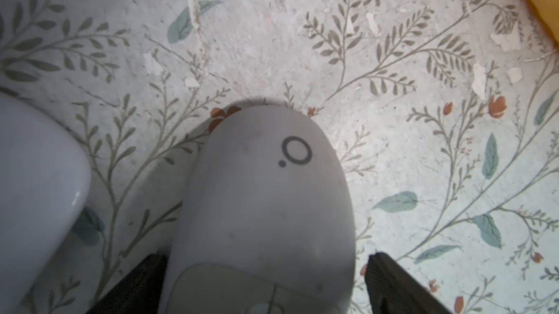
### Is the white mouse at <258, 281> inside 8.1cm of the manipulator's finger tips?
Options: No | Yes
Yes

